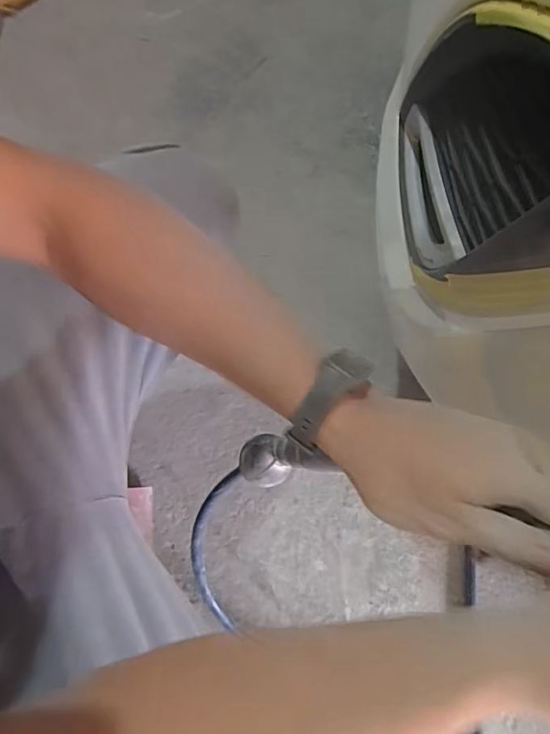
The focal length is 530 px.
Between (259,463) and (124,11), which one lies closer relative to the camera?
(259,463)

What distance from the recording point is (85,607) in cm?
39.4

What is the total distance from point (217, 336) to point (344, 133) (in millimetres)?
705

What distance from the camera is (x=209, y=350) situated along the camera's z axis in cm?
31.8

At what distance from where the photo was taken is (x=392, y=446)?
0.28m

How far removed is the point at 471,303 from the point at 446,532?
16.2 cm

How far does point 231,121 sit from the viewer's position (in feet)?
2.88

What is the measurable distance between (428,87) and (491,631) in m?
0.40

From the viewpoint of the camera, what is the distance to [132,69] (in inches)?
36.26

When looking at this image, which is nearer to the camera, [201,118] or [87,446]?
[87,446]

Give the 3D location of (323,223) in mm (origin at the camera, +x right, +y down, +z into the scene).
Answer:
(79, -232, 833)

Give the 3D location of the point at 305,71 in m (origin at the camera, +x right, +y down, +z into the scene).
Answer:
(0.055, -0.527, 0.905)

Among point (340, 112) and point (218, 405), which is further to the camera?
point (340, 112)

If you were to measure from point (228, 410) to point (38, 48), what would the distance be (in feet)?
2.29

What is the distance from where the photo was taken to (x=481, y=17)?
0.28 meters

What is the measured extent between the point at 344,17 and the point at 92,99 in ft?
1.60

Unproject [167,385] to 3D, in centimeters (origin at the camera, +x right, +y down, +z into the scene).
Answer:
(-14.6, 2.3, 75.4)

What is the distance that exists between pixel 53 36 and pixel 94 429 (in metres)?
0.80

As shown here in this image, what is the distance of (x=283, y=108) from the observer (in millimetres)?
878

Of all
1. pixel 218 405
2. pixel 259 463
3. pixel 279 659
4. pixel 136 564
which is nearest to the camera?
pixel 279 659

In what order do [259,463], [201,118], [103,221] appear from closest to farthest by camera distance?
1. [103,221]
2. [259,463]
3. [201,118]

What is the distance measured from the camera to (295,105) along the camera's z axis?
2.897 ft

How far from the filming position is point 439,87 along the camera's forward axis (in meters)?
0.39
